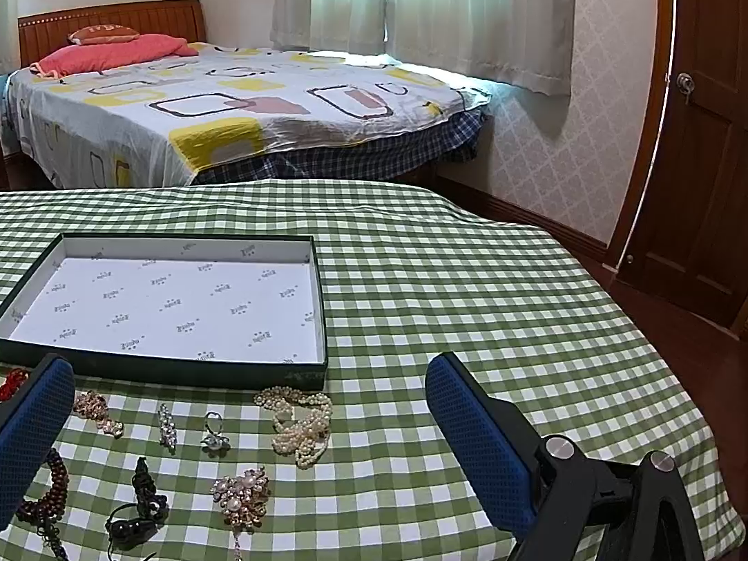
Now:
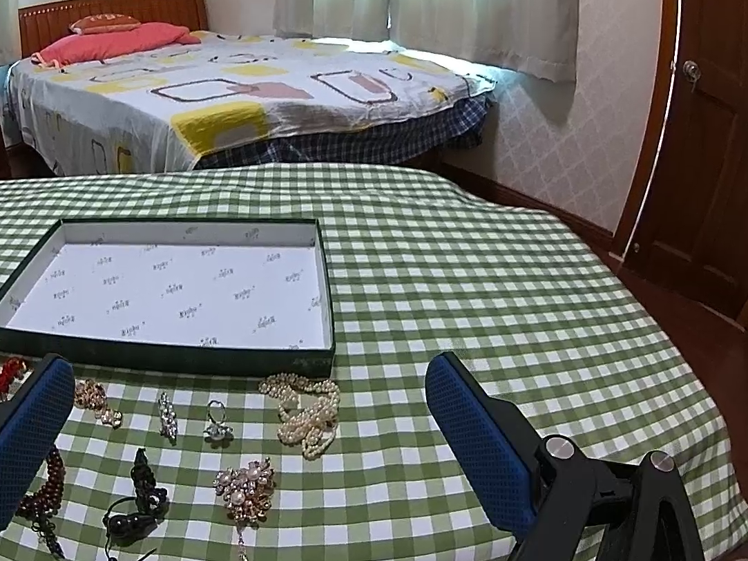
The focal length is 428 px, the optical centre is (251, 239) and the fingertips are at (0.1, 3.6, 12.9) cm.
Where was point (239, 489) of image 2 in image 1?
[236, 496]
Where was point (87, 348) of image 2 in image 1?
[88, 361]
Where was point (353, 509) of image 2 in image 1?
[344, 516]
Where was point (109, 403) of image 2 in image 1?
[110, 414]
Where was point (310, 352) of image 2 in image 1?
[303, 366]
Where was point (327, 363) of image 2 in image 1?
[319, 376]
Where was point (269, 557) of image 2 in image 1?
out of view
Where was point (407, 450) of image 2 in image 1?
[396, 459]
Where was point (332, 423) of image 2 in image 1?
[324, 434]
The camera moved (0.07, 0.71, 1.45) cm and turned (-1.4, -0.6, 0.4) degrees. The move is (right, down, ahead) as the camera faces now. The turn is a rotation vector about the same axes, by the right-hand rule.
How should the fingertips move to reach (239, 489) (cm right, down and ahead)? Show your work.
In image 1: (236, 496)
Lens distortion: too large to triangulate
Estimated depth ≈ 23.9 cm
Right of the camera ≈ -0.7 cm
Down from the camera ≈ 16.0 cm
From the fingertips = (right, down, depth) - fingertips = (-0.7, 16.0, 23.9) - (0.1, 3.6, 12.9) = (-0.8, 12.4, 11.0) cm
Between the fingers? no
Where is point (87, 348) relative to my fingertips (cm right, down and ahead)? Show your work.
In image 1: (88, 361)
Lens distortion: too large to triangulate
Estimated depth ≈ 33.4 cm
Right of the camera ≈ -13.9 cm
Down from the camera ≈ 9.3 cm
From the fingertips = (right, down, depth) - fingertips = (-13.9, 9.3, 33.4) - (0.1, 3.6, 12.9) = (-14.0, 5.7, 20.5) cm
Between the fingers? no
